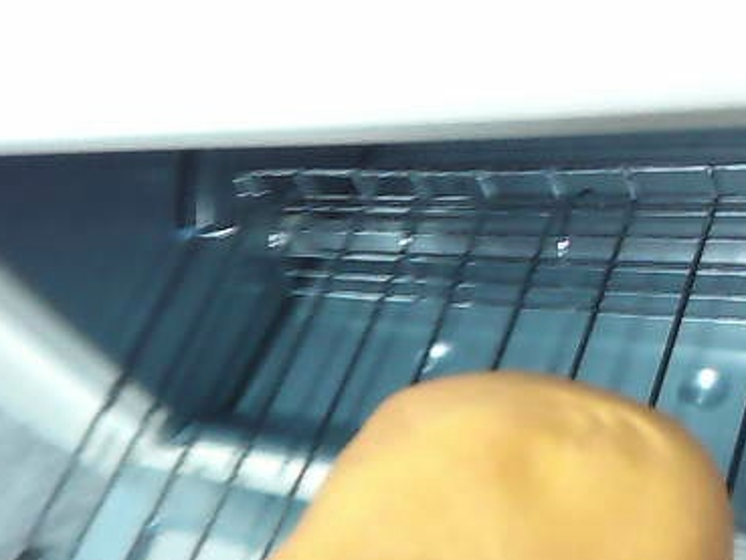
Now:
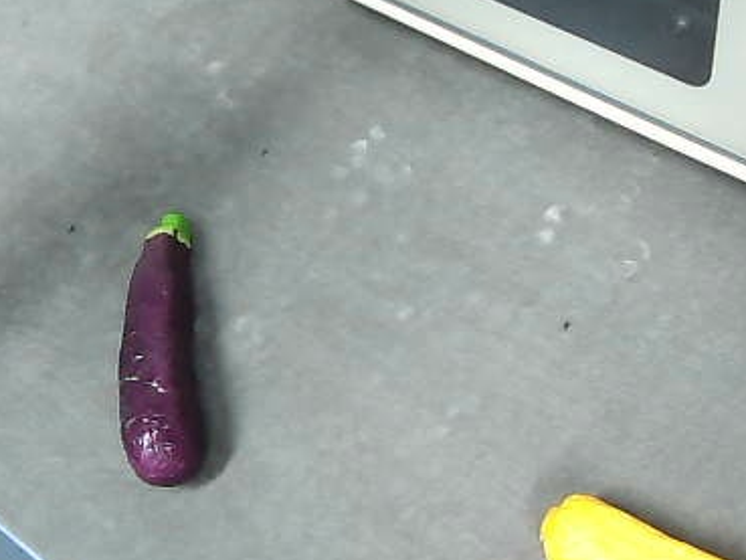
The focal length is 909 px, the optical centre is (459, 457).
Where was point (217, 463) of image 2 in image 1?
out of view
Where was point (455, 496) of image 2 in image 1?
out of view
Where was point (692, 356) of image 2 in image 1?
out of view
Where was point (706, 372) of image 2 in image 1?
out of view
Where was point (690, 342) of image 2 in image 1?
out of view
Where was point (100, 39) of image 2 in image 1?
out of view
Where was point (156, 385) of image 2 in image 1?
out of view
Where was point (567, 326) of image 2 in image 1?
out of view
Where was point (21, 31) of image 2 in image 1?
out of view
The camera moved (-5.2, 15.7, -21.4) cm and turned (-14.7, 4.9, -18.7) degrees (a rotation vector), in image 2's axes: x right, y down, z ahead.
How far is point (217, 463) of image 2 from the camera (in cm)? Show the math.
Match in image 1: out of view, so can't triangulate
Depth by eye ≈ 47.0 cm
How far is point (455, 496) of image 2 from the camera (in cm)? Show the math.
Match in image 1: out of view, so can't triangulate
Depth by eye ≈ 44.5 cm
